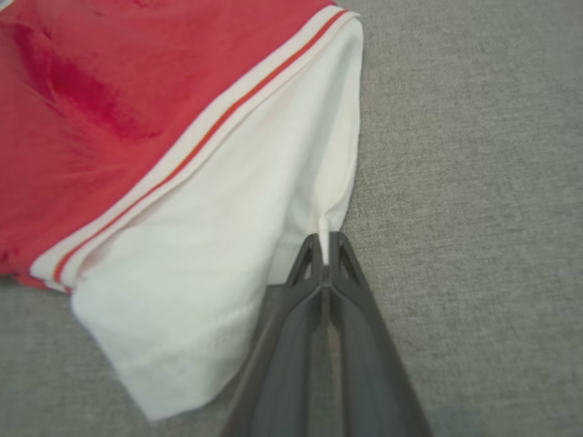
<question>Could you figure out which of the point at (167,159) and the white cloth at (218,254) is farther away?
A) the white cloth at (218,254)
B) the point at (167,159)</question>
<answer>B) the point at (167,159)</answer>
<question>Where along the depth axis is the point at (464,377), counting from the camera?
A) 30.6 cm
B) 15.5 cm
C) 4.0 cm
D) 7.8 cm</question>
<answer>D) 7.8 cm</answer>
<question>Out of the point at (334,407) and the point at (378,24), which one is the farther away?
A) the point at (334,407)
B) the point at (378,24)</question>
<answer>B) the point at (378,24)</answer>
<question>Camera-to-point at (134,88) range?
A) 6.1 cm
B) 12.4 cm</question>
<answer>B) 12.4 cm</answer>
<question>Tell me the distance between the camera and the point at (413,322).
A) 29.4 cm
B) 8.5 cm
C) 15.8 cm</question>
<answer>B) 8.5 cm</answer>
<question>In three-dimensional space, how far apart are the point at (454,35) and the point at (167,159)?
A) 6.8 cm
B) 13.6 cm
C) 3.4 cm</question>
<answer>B) 13.6 cm</answer>
